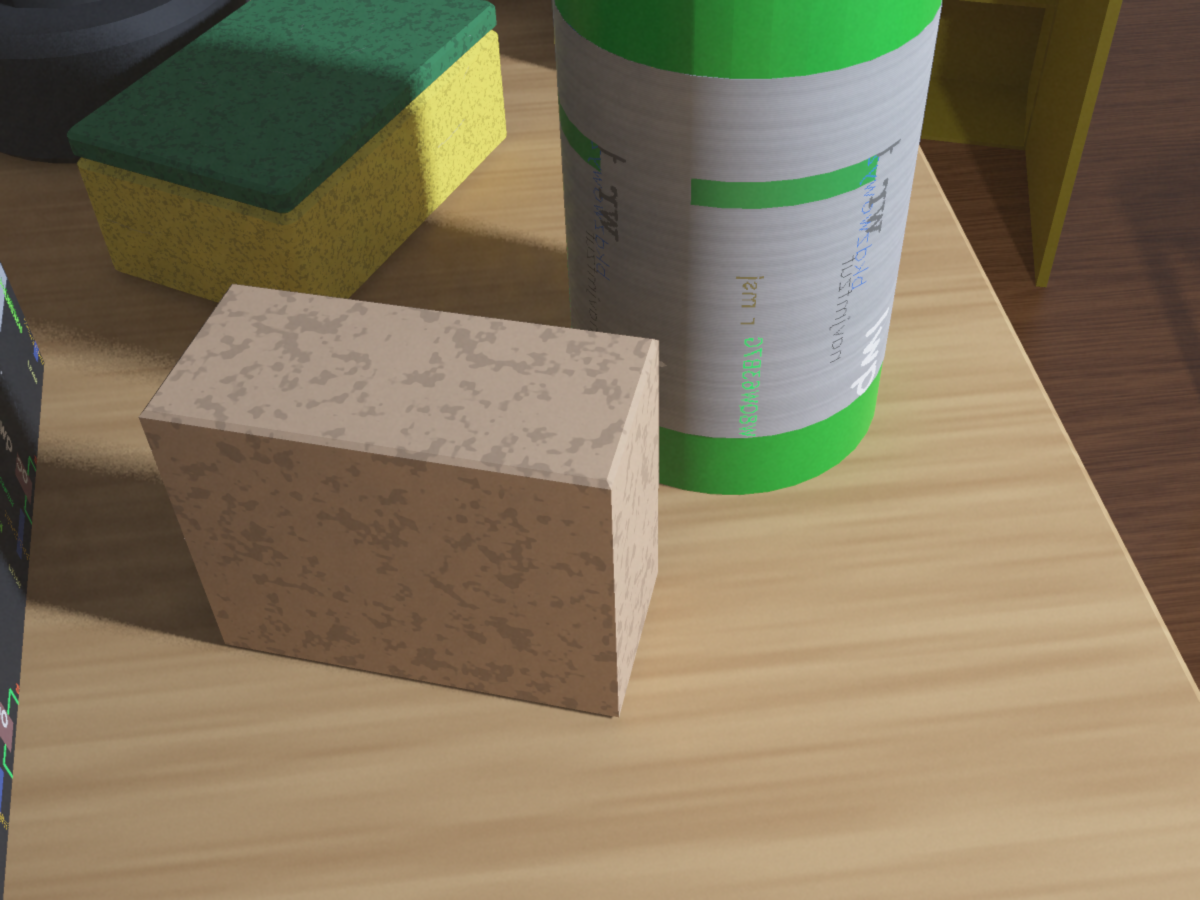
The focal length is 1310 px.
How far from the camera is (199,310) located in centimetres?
28.9

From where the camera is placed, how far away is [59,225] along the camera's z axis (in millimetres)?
313

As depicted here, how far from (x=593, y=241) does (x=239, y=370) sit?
0.064 meters

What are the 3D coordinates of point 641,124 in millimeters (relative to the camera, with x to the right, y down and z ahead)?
(6, -48, 195)

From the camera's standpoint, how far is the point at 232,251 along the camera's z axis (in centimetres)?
27.3

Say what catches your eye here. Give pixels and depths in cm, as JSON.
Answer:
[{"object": "box", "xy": [418, 491], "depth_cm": 18.2}]

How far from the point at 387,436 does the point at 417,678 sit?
5.4 centimetres

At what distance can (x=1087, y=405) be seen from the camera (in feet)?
5.297

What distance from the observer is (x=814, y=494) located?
24.4 cm

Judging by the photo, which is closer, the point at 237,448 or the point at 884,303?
the point at 237,448

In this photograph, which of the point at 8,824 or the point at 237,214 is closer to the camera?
the point at 8,824

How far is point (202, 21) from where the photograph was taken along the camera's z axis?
324 millimetres

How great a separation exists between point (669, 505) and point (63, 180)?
18.6cm

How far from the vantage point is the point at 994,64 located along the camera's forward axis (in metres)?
2.131

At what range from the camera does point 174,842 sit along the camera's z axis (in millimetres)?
198

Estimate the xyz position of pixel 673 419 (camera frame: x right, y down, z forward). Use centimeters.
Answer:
(1.3, -0.5, 23.4)

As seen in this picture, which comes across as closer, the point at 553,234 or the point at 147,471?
the point at 147,471

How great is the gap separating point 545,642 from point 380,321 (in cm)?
5.5
